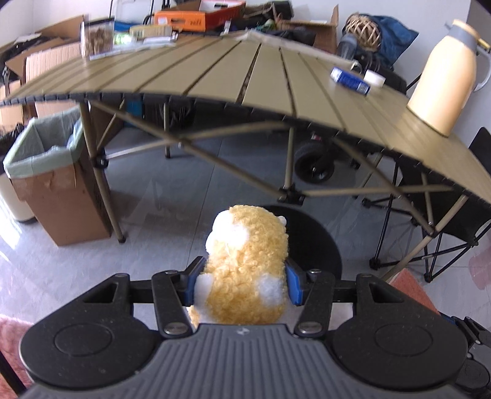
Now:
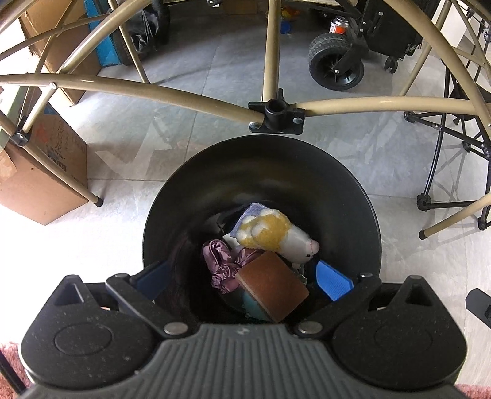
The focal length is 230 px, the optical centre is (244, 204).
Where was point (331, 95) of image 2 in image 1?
[309, 186]
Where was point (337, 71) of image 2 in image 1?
[314, 169]
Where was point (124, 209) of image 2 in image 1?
[145, 250]
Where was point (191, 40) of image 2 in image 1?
[202, 126]
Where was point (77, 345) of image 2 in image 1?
on the gripper
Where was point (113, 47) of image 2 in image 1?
[140, 112]
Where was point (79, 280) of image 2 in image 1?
on the gripper
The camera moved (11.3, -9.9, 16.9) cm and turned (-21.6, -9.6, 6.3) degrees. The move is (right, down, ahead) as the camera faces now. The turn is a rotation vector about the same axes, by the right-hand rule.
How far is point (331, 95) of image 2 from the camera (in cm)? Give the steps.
Same point in image 1: (309, 186)
Lens distortion: too large to triangulate
Depth ≈ 61.4 cm
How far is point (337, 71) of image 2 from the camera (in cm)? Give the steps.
Same point in image 1: (314, 169)
Lens distortion: too large to triangulate
Depth ≈ 54.4 cm
